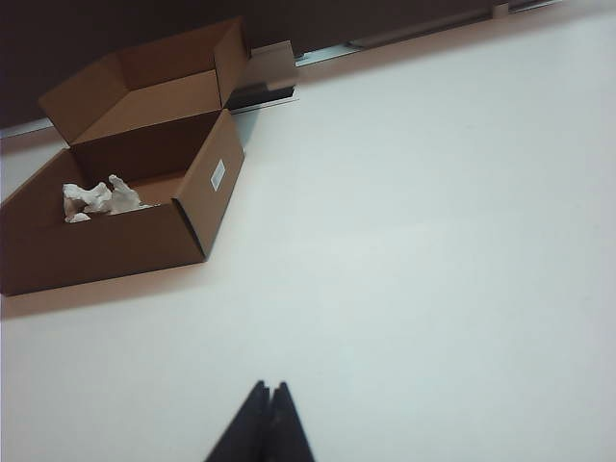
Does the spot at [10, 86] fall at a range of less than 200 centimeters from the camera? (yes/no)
Yes
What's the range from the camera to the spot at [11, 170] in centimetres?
68.5 centimeters
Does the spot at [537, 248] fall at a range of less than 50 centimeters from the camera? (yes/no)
Yes
